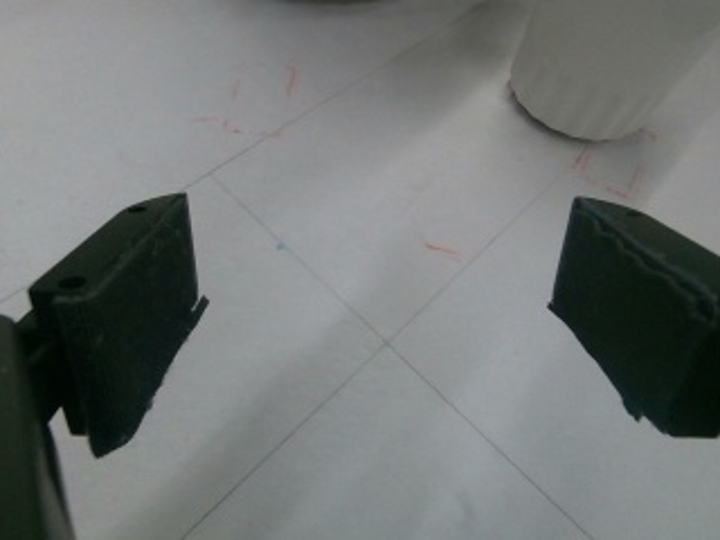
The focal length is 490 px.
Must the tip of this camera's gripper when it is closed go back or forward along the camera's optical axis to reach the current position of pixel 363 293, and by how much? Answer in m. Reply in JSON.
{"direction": "forward", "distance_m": 0.056}

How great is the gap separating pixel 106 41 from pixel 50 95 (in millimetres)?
39

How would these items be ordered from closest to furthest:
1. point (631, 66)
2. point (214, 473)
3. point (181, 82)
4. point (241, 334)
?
point (214, 473) < point (241, 334) < point (631, 66) < point (181, 82)

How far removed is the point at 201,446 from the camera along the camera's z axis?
5.27 inches

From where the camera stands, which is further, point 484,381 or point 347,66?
point 347,66

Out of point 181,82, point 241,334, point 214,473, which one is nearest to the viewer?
point 214,473

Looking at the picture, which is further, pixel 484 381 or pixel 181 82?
pixel 181 82

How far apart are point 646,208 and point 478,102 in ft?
0.27

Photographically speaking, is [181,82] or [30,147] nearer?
[30,147]

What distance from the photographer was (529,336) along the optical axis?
16.2 cm

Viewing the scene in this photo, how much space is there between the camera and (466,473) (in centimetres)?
13.8

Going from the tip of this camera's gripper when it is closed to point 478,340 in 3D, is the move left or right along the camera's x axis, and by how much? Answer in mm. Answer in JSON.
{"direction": "right", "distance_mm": 37}

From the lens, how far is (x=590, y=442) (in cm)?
14.7

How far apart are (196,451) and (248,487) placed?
0.02 m

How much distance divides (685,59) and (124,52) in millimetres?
220

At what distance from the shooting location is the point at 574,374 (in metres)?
0.16

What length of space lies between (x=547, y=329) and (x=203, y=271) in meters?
0.12

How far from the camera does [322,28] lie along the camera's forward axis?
0.23 meters

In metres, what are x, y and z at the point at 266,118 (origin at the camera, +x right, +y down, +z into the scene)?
(-0.039, -0.062, 0.199)

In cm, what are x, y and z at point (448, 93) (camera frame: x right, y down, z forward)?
(3.9, -7.9, 21.8)

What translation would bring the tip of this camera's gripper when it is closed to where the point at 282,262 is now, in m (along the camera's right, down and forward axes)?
(-0.028, 0.002, 0.059)

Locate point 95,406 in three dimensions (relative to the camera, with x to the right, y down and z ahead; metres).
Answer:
(-0.041, 0.021, 0.074)

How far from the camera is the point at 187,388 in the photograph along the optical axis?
14.2 cm

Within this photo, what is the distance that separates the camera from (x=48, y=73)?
199mm

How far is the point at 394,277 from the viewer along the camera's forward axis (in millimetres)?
169

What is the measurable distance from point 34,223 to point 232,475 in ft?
0.36

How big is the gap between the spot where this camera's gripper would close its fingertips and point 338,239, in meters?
0.07
